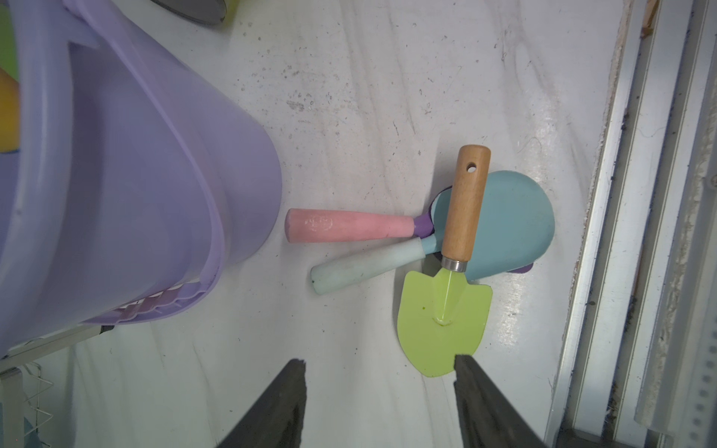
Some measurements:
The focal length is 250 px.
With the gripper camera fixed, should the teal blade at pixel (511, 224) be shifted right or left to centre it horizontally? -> left
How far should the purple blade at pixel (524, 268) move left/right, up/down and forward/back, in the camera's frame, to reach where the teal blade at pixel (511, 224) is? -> 0.5 inches to the left, 1.3 inches up, 0.3 inches back
